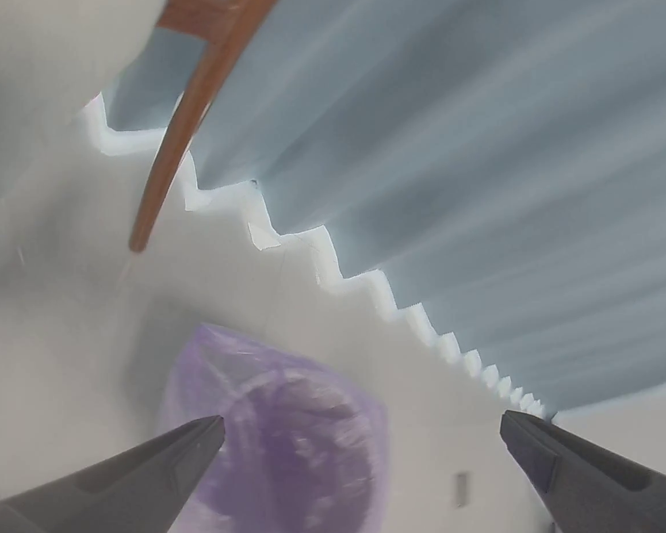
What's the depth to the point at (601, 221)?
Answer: 47.6 cm or so.
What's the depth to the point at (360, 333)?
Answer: 73.0 cm or so.
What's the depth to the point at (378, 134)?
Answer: 42.8 cm or so.
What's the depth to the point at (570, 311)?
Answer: 72.3 cm or so.
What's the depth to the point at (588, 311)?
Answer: 70.5 cm or so.
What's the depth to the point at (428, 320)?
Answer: 91.1 cm or so.
